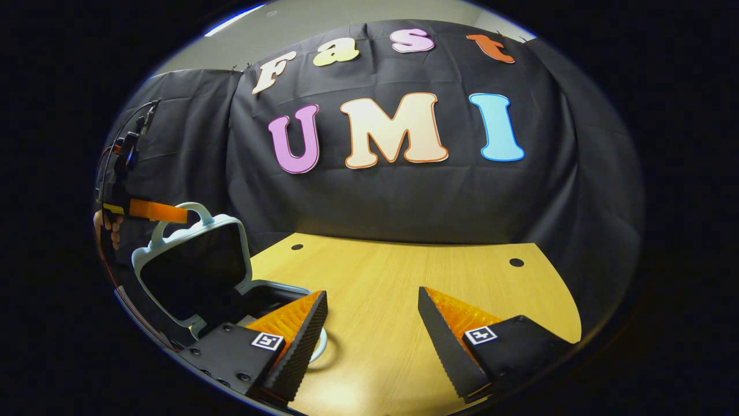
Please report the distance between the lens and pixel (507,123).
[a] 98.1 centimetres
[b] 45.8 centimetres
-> b
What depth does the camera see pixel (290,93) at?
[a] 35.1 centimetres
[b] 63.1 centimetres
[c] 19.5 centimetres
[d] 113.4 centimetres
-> b
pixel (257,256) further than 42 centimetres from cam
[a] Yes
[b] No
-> a
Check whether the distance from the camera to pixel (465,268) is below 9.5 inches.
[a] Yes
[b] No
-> b
